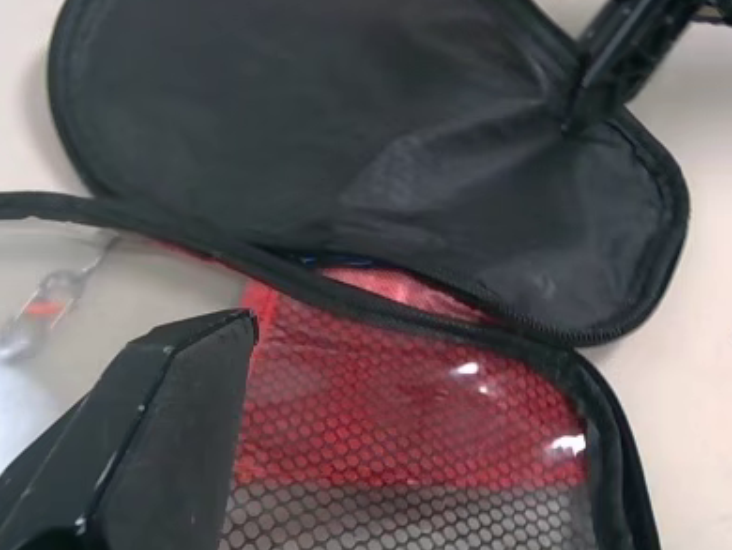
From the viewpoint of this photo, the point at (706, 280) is 25.2 cm away.
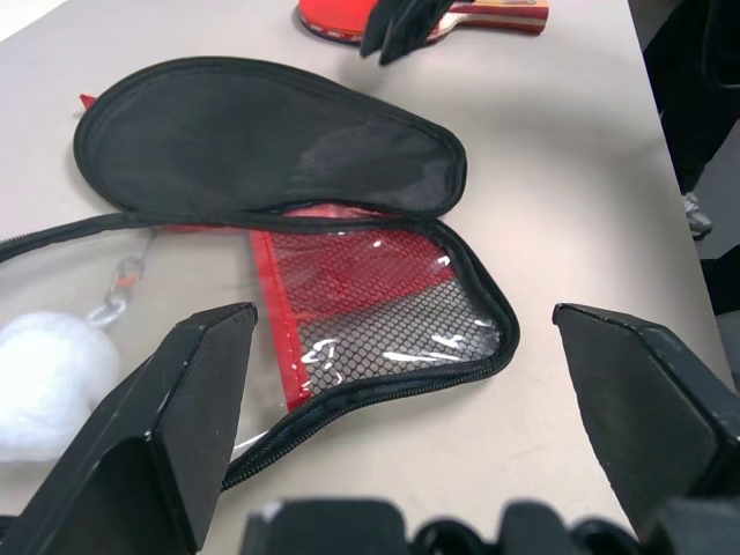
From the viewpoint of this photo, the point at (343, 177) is 29.2 cm away.
